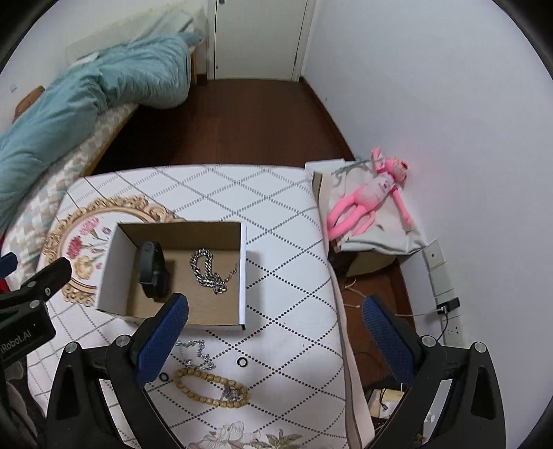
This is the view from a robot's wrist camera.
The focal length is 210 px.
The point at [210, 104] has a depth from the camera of 52.1 inches.
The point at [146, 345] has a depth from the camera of 2.4 inches.
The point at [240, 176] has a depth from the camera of 14.8 inches.
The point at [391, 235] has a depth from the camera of 25.3 inches.
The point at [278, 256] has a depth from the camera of 12.0 inches.
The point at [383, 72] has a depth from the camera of 24.6 inches.
